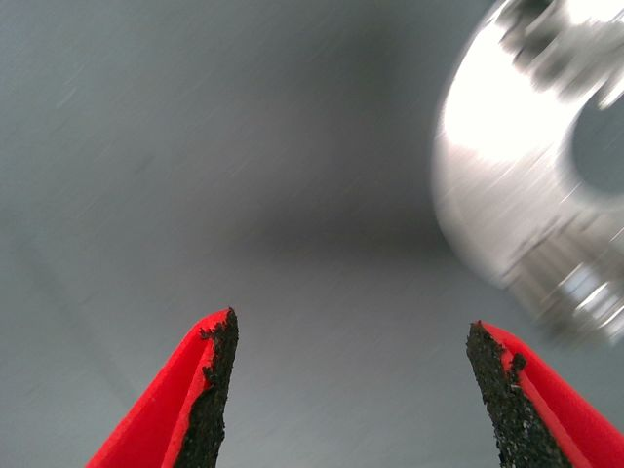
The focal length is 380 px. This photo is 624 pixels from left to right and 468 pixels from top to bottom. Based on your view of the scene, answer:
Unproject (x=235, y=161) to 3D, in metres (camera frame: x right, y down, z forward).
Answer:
(-0.030, -0.027, 0.136)

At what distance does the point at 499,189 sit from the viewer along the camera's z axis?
0.141 m

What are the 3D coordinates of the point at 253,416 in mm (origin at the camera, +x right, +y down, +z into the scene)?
(-36, 99, 208)

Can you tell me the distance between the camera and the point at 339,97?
127 mm

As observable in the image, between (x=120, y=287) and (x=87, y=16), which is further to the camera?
(x=120, y=287)

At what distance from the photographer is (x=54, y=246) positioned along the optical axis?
0.151 metres

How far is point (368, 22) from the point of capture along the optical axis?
0.381ft

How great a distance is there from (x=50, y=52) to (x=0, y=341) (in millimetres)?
137

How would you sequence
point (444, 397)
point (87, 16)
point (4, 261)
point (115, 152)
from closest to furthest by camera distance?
point (87, 16) → point (115, 152) → point (4, 261) → point (444, 397)

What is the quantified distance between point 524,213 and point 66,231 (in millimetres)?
179

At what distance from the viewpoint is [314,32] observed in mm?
117

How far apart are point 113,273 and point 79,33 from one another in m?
0.090

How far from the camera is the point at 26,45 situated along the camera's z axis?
11.5cm

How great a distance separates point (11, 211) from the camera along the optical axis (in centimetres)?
14.3

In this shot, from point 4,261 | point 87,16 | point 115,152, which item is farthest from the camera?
point 4,261

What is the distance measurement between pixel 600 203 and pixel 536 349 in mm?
82

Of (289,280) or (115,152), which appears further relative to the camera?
(289,280)

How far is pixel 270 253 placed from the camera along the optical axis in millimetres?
156

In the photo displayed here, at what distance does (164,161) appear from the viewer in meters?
0.135

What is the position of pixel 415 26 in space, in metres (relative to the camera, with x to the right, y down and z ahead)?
(0.030, -0.066, 0.117)

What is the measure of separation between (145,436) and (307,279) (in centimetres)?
10.6

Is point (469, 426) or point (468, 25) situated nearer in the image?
point (468, 25)
